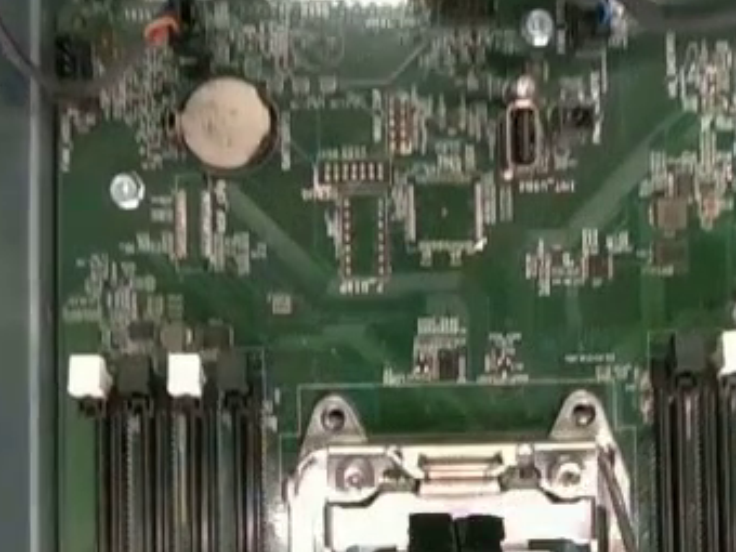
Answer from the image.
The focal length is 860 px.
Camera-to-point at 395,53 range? About 0.195 metres.
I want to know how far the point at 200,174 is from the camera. The camera is 0.197 metres from the point at 200,174.
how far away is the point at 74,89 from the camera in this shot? It's 0.182 metres away.
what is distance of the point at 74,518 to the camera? Its depth is about 0.198 metres.
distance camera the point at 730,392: Its depth is about 0.186 metres.
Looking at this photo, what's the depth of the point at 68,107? Somewhere near 0.198 metres.
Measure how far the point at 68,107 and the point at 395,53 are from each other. About 0.076 metres, straight-line.
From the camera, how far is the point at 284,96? 0.196 metres, roughly.
